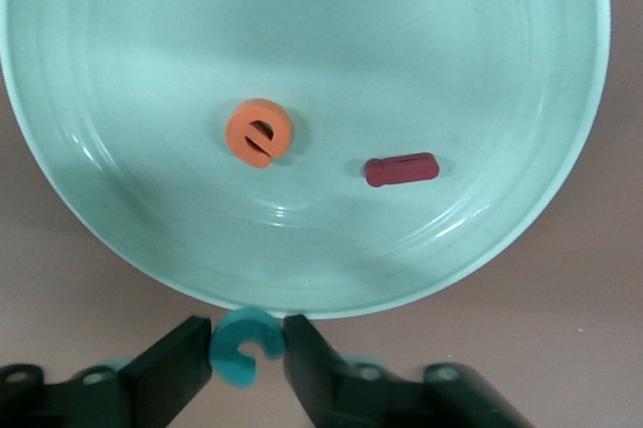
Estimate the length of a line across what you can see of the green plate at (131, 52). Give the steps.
Real size ≈ 19.5 cm
Edge pixels: (11, 98), (600, 98)
Size in the image = 600 - 11 = 589 px
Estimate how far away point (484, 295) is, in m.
0.215
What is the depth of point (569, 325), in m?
0.218
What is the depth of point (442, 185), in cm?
17.9
